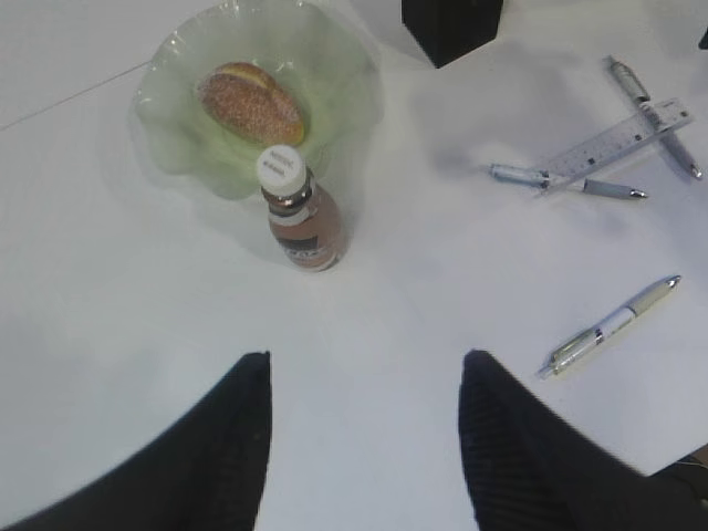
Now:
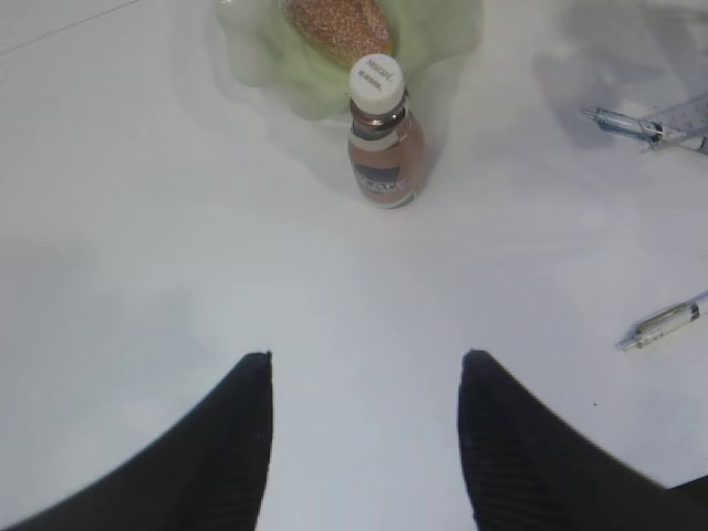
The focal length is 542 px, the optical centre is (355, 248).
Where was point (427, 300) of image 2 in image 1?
[361, 355]
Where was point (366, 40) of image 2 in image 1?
[278, 123]
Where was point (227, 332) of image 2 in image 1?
[172, 412]
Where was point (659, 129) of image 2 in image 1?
[547, 177]
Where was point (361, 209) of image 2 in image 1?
[291, 276]
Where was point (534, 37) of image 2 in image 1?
[430, 105]
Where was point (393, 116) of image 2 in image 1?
[302, 195]
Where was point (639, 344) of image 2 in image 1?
[555, 371]
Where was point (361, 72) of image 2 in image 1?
[265, 162]
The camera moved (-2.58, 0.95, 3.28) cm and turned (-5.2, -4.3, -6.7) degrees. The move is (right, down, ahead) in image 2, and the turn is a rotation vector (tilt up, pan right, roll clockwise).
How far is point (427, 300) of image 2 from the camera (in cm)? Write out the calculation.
Same point in image 1: (361, 355)
Lens distortion: small
Without the rotation = (361, 355) rotated by (5.2, 4.3, 6.7) degrees = (392, 307)
Parallax in x = 392 - 427 = -35 px
Pixels from centre = 392 - 355 = 37 px
Depth = (focal length * move right - pixels from centre * move ahead) / parallax = (542 * (-2.58) - 37 * 3.28) / (-35) = (-1398.36 - 121.36) / (-35) = -1519.72 / (-35) = 43.4 cm
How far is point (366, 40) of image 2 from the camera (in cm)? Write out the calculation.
Same point in image 1: (278, 123)
Lens distortion: small
Without the rotation = (278, 123) rotated by (5.2, 4.3, 6.7) degrees = (336, 65)
Parallax in x = 336 - 366 = -30 px
Pixels from centre = 336 - 355 = -19 px
Depth = (focal length * move right - pixels from centre * move ahead) / parallax = (542 * (-2.58) - (-19) * 3.28) / (-30) = (-1398.36 - (-62.32)) / (-30) = -1336.04 / (-30) = 44.5 cm
